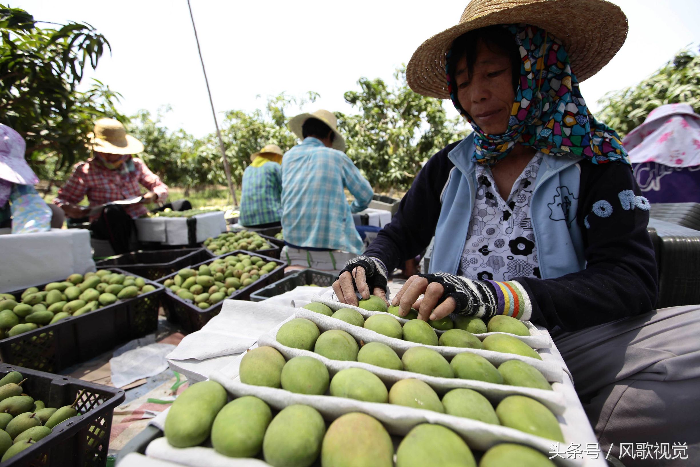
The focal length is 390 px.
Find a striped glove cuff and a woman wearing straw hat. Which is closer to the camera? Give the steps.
Striped glove cuff: at (485, 296), depth ≈ 67.4 cm
Woman wearing straw hat: at (320, 194), depth ≈ 182.0 cm
Depths: 67.4 < 182.0
Closer to the camera: striped glove cuff
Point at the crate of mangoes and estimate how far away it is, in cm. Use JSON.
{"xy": [215, 285], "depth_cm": 142.7}
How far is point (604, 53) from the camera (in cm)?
89.2
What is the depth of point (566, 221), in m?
0.829
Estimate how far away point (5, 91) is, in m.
1.537
